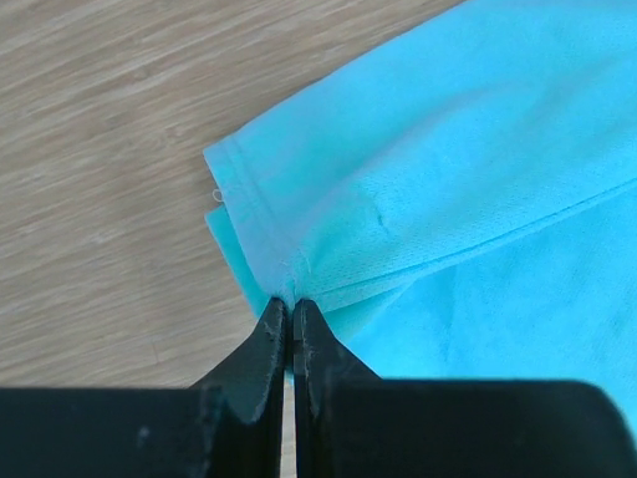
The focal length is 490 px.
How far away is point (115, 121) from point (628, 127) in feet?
0.763

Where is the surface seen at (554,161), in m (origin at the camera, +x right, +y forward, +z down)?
(0.095, 0.199, -0.031)

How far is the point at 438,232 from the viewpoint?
18.6 cm

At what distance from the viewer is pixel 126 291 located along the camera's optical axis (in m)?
0.249

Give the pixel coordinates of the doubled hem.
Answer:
[280, 247]

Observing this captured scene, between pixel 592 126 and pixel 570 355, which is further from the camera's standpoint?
pixel 570 355

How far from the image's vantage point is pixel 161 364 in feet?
0.821

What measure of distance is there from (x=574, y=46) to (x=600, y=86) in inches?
0.84

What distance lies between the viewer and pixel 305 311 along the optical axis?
129mm

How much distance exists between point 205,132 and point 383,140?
8.7 cm

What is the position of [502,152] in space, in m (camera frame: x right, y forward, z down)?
(0.075, 0.201, -0.035)

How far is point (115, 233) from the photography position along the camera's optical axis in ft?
0.811

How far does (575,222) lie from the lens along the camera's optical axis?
22.4 cm

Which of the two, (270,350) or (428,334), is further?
(428,334)

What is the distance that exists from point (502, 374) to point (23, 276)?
0.819ft

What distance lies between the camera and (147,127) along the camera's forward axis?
24.2 centimetres

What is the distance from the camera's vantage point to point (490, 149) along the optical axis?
20.2 cm

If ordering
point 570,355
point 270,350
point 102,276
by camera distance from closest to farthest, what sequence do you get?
1. point 270,350
2. point 570,355
3. point 102,276
